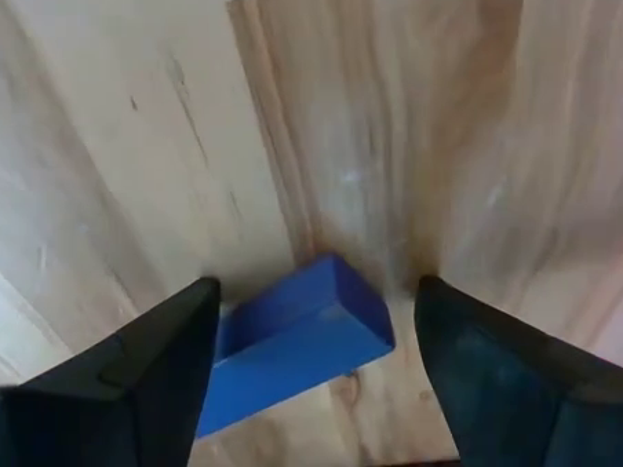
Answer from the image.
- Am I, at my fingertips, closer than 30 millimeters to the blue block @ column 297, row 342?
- yes
